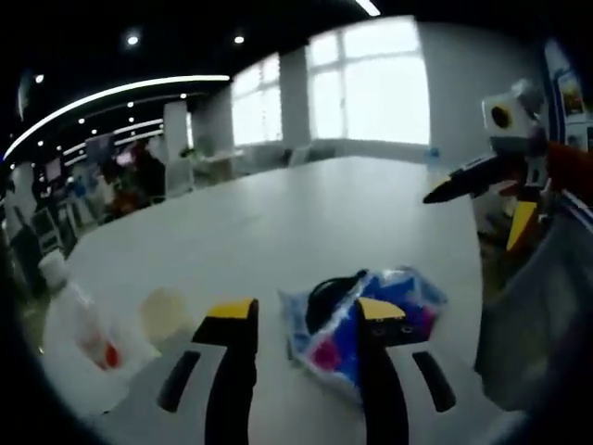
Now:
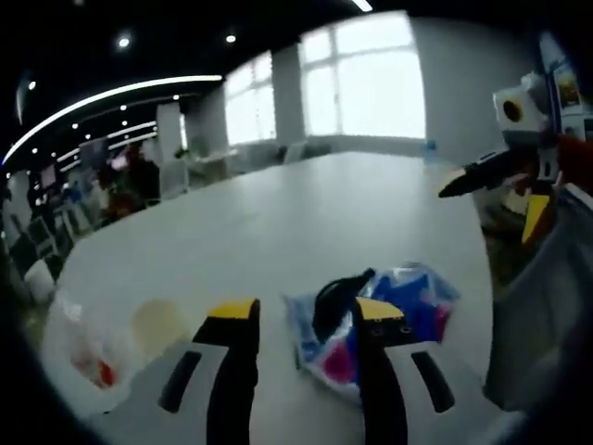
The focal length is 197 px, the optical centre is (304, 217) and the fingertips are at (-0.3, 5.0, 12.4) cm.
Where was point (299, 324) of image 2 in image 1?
[294, 319]
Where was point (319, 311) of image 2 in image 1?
[312, 307]
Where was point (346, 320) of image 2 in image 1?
[335, 315]
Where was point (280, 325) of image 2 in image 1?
[275, 321]
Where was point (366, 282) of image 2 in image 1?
[356, 281]
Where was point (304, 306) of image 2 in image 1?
[299, 303]
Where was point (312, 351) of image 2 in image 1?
[303, 344]
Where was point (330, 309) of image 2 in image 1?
[322, 306]
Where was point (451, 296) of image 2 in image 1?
[438, 298]
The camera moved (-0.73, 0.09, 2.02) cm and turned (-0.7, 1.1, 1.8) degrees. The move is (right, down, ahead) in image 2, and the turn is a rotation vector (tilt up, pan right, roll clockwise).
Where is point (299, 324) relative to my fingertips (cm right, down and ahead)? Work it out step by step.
Same point in image 1: (294, 319)
Lens distortion: too large to triangulate
Estimated depth ~ 19.0 cm
Right of the camera ~ -0.5 cm
Down from the camera ~ 11.6 cm
From the fingertips = (right, down, depth) - fingertips = (-0.5, 11.6, 19.0) - (-0.3, 5.0, 12.4) = (-0.2, 6.6, 6.6) cm
Is that point where the fingertips would close? no
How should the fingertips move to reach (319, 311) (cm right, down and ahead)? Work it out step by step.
Same point in image 1: (312, 307)
Lens distortion: small
Corrected for the turn = (312, 307) rotated by (0.7, -1.1, -1.8) degrees = (311, 304)
Shift in x = 311 - 319 = -8 px, too small to triangulate
Estimated depth ~ 21.1 cm
Right of the camera ~ 1.7 cm
Down from the camera ~ 10.9 cm
From the fingertips = (right, down, depth) - fingertips = (1.7, 10.9, 21.1) - (-0.3, 5.0, 12.4) = (2.0, 5.9, 8.7) cm
Is that point where the fingertips would close? no
